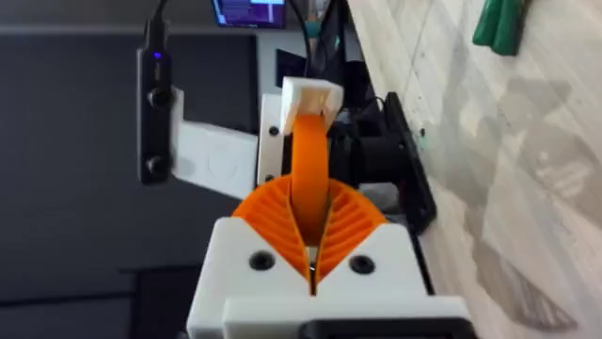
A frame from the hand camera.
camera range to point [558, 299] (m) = 0.226
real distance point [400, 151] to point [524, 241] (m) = 0.201
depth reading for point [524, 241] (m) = 0.254
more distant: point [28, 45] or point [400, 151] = point [28, 45]
